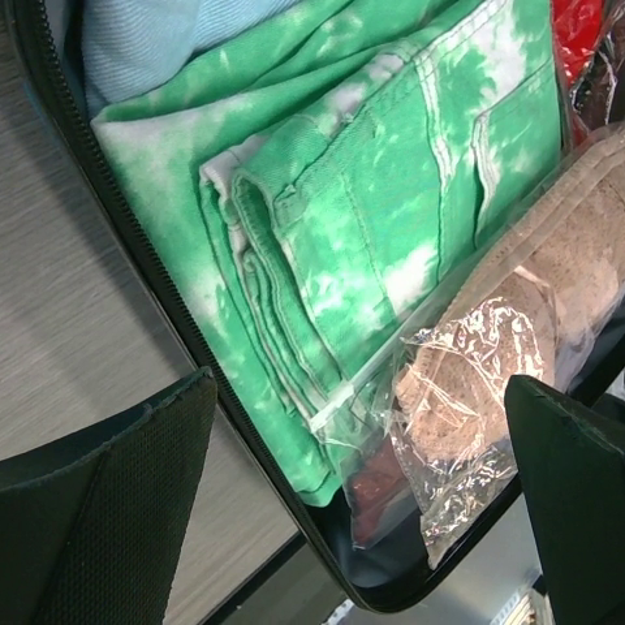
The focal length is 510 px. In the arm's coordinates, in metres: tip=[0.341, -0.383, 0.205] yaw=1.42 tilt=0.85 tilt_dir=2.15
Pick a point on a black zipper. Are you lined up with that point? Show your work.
Black zipper: at (29, 25)
Spot straight below the gripper: (230, 303)
Error right in the picture ≈ -0.057 m
Error up in the picture ≈ 0.093 m
Picture right, in the arm's axes = (cos(yaw), sin(yaw)) = (cos(1.42), sin(1.42)) = (0.150, 0.989)
Picture up, in the arm's axes = (-sin(yaw), cos(yaw)) = (-0.989, 0.150)
Move = error right · picture right + error up · picture up = -0.057 · (0.150, 0.989) + 0.093 · (-0.989, 0.150) = (-0.101, -0.042) m
New position = tip + move = (0.341, -0.383) + (-0.101, -0.042) = (0.240, -0.425) m
Length of the move = √((-0.101)² + (-0.042)²) = 0.109 m
Lined up (within 0.02 m)? 0.109 ≥ 0.02, so no
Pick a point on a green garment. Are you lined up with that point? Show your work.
Green garment: at (310, 176)
Spot straight below the gripper: (230, 303)
Error right in the picture ≈ 0.024 m
Error up in the picture ≈ 0.051 m
Picture right, in the arm's axes = (cos(yaw), sin(yaw)) = (cos(1.42), sin(1.42)) = (0.150, 0.989)
Picture up, in the arm's axes = (-sin(yaw), cos(yaw)) = (-0.989, 0.150)
Move = error right · picture right + error up · picture up = 0.024 · (0.150, 0.989) + 0.051 · (-0.989, 0.150) = (-0.047, 0.031) m
New position = tip + move = (0.341, -0.383) + (-0.047, 0.031) = (0.294, -0.352) m
Length of the move = √((-0.047)² + 0.031²) = 0.056 m
Lined up (within 0.02 m)? 0.056 ≥ 0.02, so no
